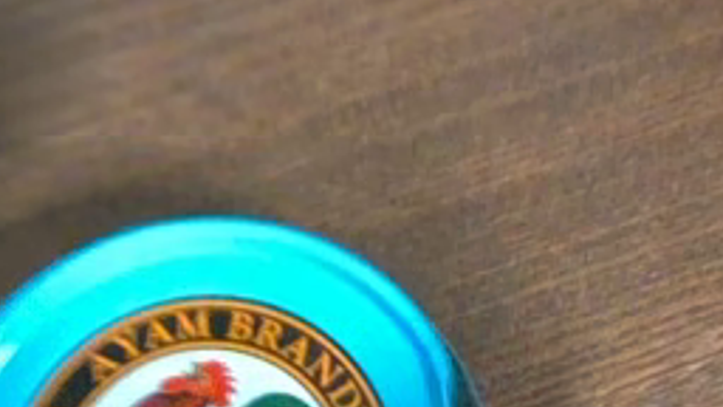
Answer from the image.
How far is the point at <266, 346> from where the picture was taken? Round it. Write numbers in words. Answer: Twelve centimetres
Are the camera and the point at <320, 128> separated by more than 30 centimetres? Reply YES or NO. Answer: NO
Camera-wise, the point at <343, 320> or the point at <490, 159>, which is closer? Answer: The point at <343, 320>
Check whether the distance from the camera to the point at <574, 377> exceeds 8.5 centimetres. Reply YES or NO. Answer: YES
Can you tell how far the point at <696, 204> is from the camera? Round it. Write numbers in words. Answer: Sixteen centimetres
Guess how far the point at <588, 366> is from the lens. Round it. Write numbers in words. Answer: Fifteen centimetres
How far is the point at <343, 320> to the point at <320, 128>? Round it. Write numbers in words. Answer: Six centimetres
